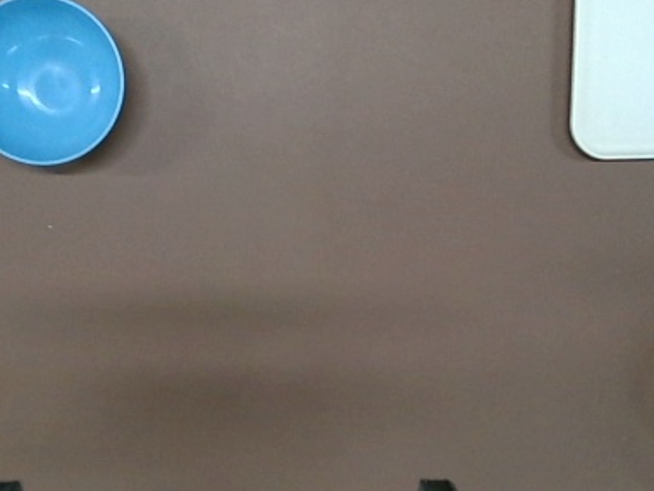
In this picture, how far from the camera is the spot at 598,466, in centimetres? 67.3 centimetres
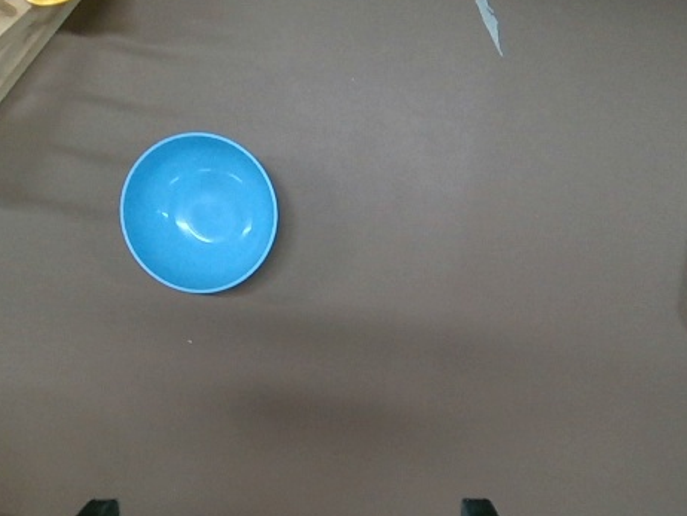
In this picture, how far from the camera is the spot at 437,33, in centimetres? 52.2 centimetres
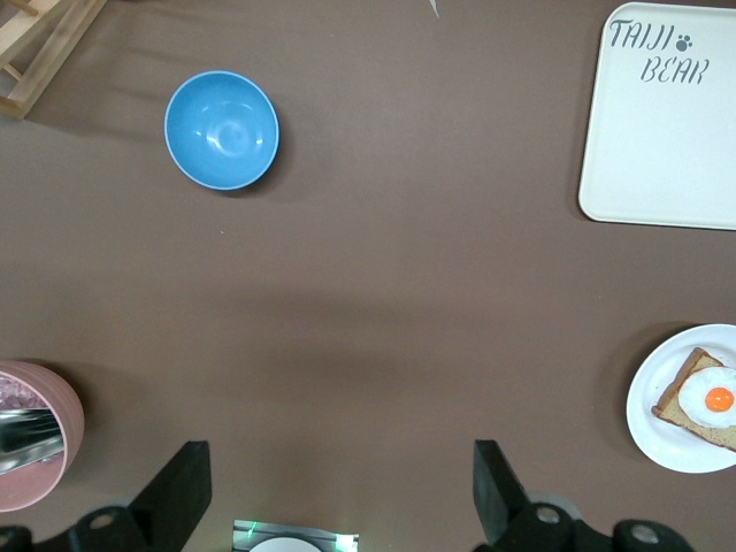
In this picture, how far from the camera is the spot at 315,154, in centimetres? 57.6 centimetres
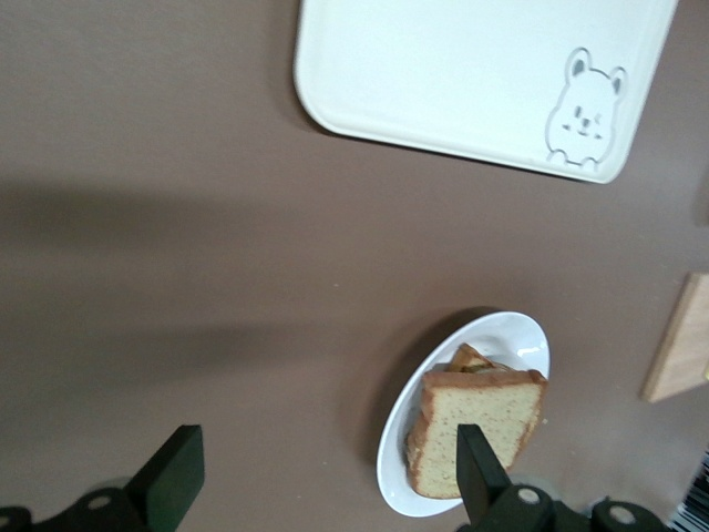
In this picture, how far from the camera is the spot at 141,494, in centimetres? 11.3 centimetres
